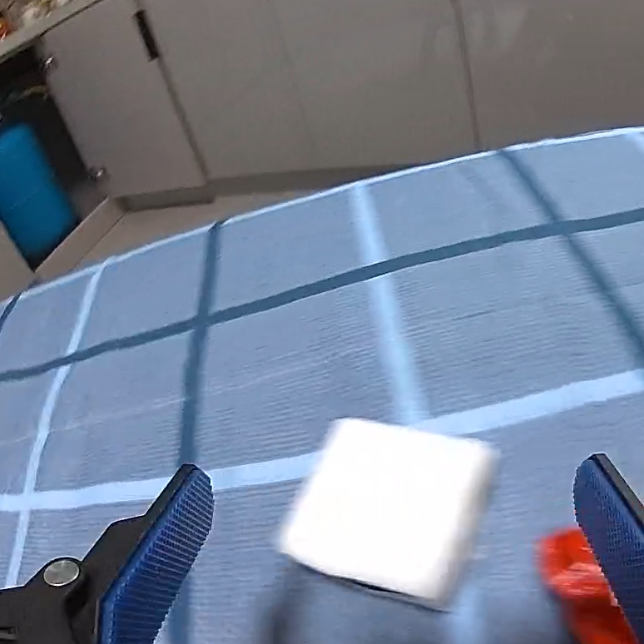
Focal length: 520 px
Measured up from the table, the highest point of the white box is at 28 mm.
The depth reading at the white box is 151 mm.
